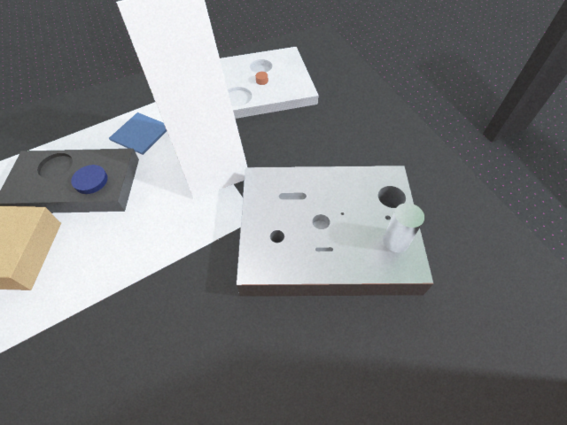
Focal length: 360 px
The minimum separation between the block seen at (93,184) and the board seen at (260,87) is 134 mm.
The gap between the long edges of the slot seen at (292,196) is 10 mm.
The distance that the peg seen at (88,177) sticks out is 8 mm.
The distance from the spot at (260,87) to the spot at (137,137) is 205 mm.
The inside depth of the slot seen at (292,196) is 7 mm.
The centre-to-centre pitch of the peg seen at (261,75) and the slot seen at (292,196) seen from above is 247 mm.
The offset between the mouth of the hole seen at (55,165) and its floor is 6 mm.
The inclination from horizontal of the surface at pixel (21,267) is 90°.
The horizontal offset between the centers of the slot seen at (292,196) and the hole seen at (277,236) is 58 mm.
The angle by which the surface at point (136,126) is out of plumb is 90°.
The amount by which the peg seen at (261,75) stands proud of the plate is 11 mm.
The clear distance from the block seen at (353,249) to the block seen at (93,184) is 156 mm.
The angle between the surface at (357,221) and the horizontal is 0°.
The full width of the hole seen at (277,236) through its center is 17 mm.
